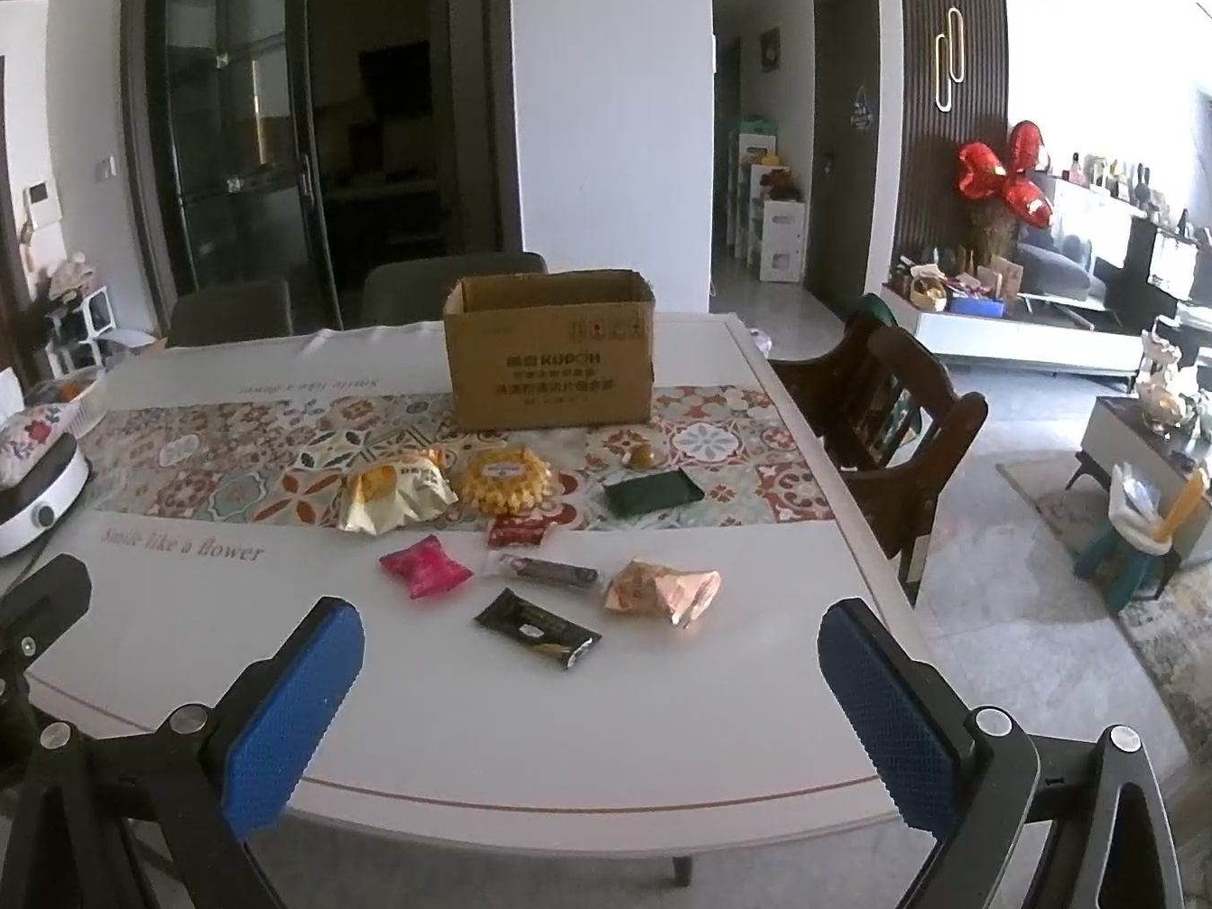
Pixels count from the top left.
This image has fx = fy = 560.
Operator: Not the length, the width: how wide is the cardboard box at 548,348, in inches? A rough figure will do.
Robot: Somewhere near 9 inches.
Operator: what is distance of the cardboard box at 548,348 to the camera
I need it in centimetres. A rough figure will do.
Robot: Estimated at 60 centimetres.
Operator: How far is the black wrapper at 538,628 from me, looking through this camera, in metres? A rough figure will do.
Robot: Looks like 0.40 metres.
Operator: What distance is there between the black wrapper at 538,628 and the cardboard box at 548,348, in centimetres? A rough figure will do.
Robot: They're about 31 centimetres apart.
